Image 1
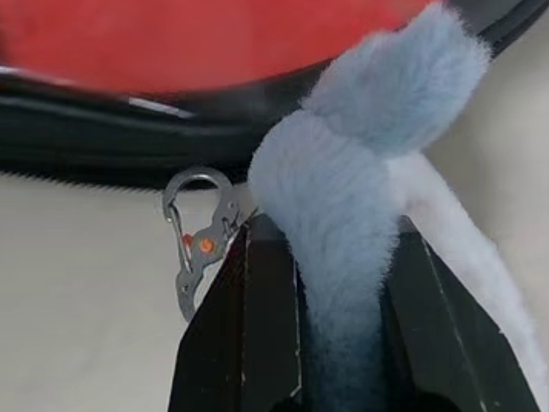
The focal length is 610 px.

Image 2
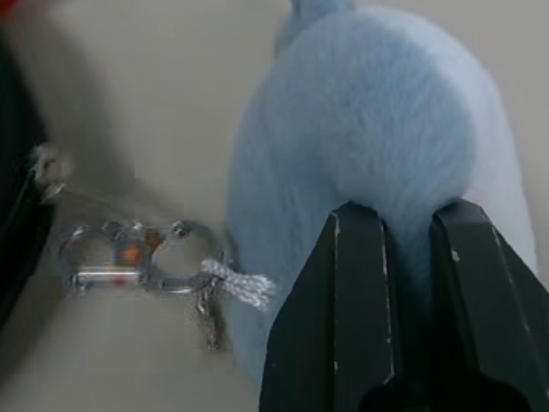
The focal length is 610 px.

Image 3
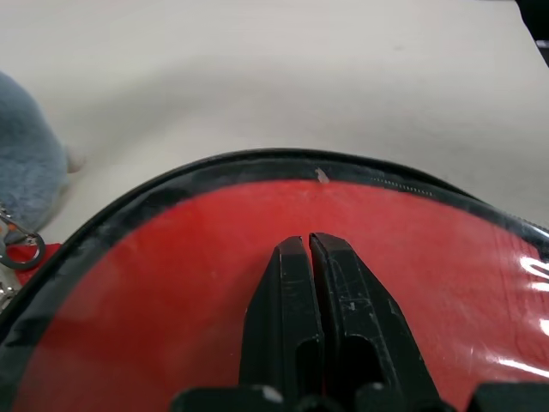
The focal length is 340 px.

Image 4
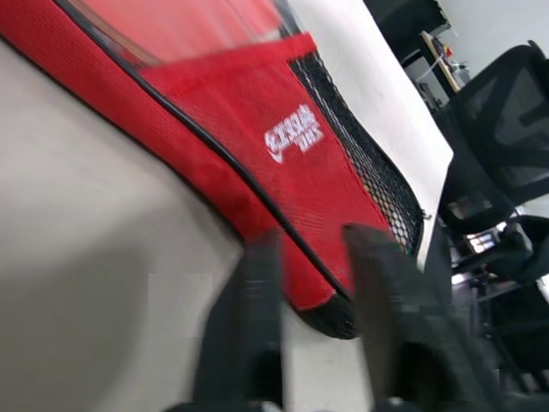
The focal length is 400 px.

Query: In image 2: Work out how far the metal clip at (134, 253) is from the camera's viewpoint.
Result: 5.6 inches.
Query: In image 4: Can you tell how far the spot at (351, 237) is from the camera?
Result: 4.1 inches.
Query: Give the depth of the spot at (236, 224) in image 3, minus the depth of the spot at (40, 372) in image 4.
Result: 1.1 inches.
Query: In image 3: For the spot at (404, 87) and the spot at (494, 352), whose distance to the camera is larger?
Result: The spot at (404, 87).
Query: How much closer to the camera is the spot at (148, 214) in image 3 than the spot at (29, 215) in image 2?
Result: 0.8 inches.
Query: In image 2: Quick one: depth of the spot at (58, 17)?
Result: 6.9 inches.
